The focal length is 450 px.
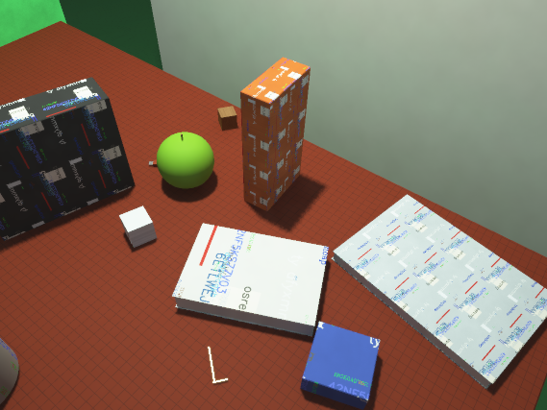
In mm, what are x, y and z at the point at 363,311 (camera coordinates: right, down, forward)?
(112, 132, 543)

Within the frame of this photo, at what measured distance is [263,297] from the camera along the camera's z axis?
52.2 cm

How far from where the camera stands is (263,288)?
1.740 ft

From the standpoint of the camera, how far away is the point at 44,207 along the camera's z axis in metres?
0.61

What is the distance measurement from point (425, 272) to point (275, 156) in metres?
0.24

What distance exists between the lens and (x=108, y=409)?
0.46 m

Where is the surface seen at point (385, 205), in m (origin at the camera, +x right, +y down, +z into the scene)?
(0.166, 0.001, 0.667)

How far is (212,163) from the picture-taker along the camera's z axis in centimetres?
65.6

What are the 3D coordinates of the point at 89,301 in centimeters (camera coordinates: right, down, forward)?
(-22.7, 11.9, 54.3)

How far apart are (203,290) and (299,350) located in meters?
0.13

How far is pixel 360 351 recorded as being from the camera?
1.559 feet

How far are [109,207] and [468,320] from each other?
1.655 feet

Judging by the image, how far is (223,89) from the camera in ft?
4.11

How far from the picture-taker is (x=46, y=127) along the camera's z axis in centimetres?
54.0

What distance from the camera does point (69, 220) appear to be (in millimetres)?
629
